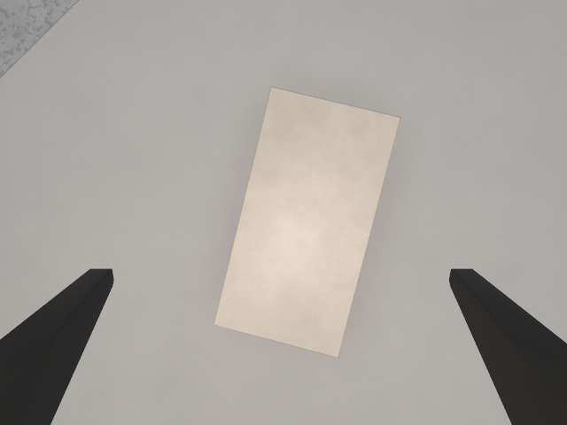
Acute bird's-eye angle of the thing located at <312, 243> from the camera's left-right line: 76°
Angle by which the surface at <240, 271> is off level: 0°
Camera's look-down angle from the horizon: 85°
